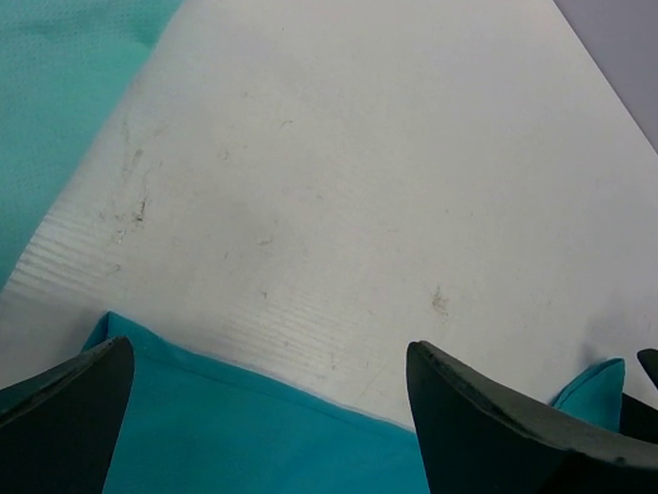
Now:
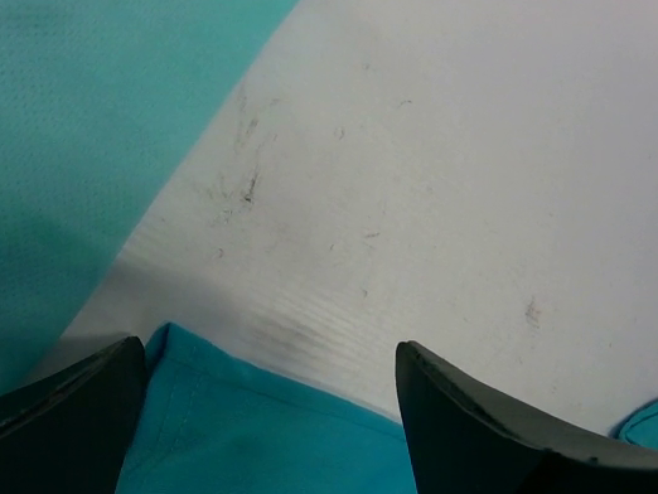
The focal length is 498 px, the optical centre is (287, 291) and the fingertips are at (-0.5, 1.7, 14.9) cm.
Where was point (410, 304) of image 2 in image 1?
[311, 301]
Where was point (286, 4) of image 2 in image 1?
[145, 53]
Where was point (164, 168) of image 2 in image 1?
[44, 198]
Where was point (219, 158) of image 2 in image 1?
[108, 185]
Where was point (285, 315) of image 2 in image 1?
[188, 319]
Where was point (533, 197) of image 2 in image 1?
[428, 197]
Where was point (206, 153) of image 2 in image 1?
[94, 182]
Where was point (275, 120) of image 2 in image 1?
[159, 148]
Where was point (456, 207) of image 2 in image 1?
[349, 211]
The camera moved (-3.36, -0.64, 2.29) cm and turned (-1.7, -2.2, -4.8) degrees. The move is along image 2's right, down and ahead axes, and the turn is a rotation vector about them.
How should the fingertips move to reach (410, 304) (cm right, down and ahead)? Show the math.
In image 1: (311, 301)
Lens distortion: small
With the camera's turn undone = (311, 301) rotated by (1.7, 2.2, 4.8) degrees = (330, 289)
Disparity in x = 330 - 410 = -80 px
Pixels from centre = 330 - 287 = 43 px
Depth = (focal length · move right - pixels from centre · move ahead) / disparity = (498 · (-3.36) - 43 · 2.29) / (-80) = (-1673.28 - 98.47) / (-80) = -1771.75 / (-80) = 22.1 cm
Right of the camera = (x - centre x) · depth / focal length = (410 - 287) · 22.1 / 498 = 5.5 cm
Down from the camera = (y - centre y) · depth / focal length = (304 - 291) · 22.1 / 498 = 0.6 cm
Offset = (right, down, depth) - fingertips = (5.5, 0.6, 22.1) - (-0.5, 1.7, 14.9) = (6.0, -1.1, 7.2) cm
Would the fingertips close on that exact spot? no
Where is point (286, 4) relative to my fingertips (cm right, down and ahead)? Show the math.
In image 1: (145, 53)
Lens distortion: small
With the camera's turn undone = (145, 53) rotated by (1.7, 2.2, 4.8) degrees = (185, 27)
Disparity in x = 185 - 286 = -101 px
Pixels from centre = 185 - 287 = -102 px
Depth = (focal length · move right - pixels from centre · move ahead) / disparity = (498 · (-3.36) - (-102) · 2.29) / (-101) = (-1673.28 - (-233.58)) / (-101) = -1439.7 / (-101) = 14.3 cm
Right of the camera ≈ 0.0 cm
Down from the camera ≈ -8.4 cm
Offset = (right, down, depth) - fingertips = (0.0, -8.4, 14.3) - (-0.5, 1.7, 14.9) = (0.5, -10.1, -0.6) cm
Would the fingertips close on that exact spot? no
